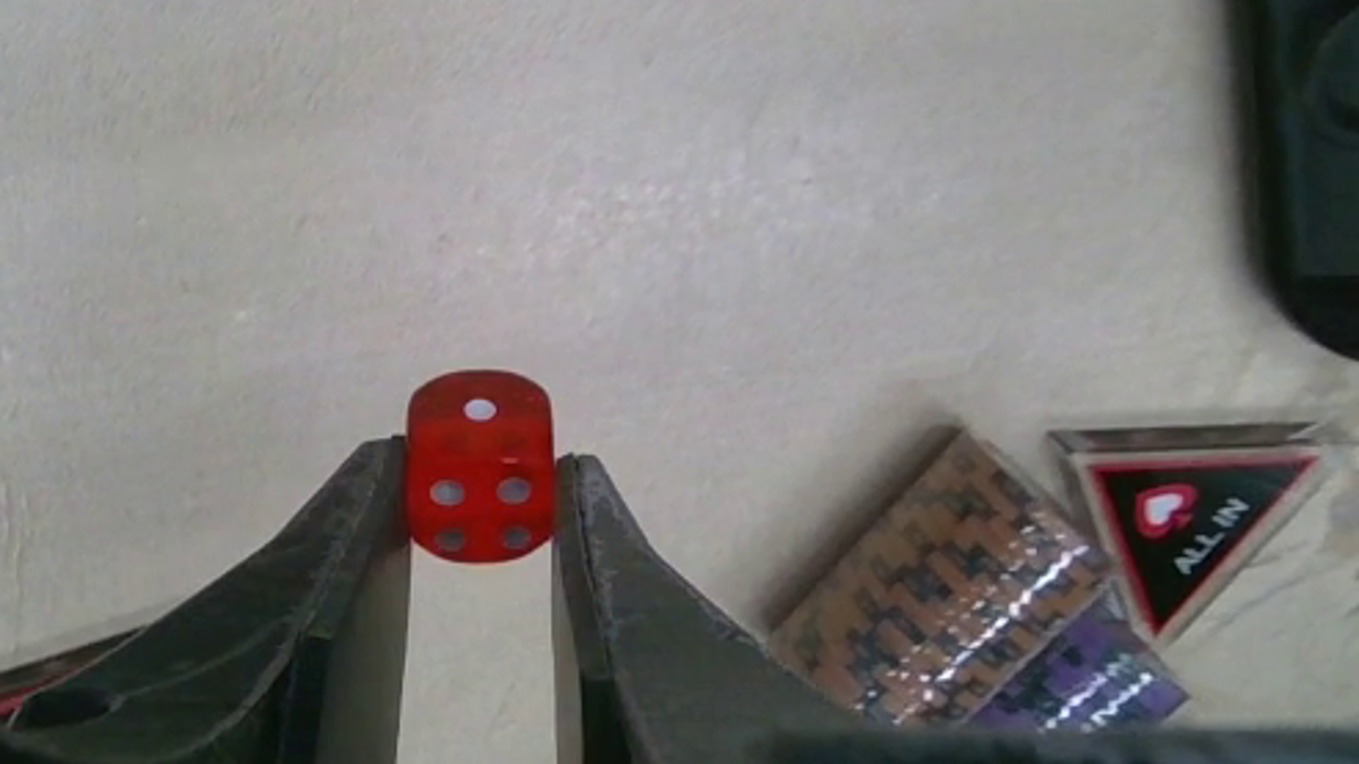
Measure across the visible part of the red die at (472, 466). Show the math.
Real size: about 1.6 cm
Edge pixels: (406, 466), (552, 466)
Size in pixels = 552 - 406 = 146 px
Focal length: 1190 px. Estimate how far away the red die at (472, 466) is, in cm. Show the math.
Distance = focal length * real size / size in pixels = 1190 * 1.6 / 146 = 13.0 cm
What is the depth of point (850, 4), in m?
0.216
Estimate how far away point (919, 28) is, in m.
0.220
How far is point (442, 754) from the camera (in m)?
0.039
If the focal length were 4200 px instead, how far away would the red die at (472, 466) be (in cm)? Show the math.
Distance = focal length * real size / size in pixels = 4200 * 1.6 / 146 = 46.0 cm
